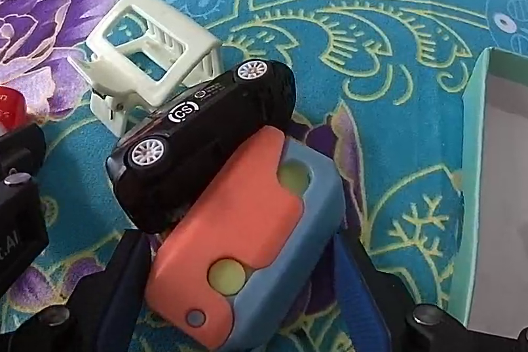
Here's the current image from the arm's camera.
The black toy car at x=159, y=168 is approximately 26 millimeters in width.
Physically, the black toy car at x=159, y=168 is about 69 millimeters in length.
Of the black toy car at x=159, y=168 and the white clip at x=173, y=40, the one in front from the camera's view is the black toy car.
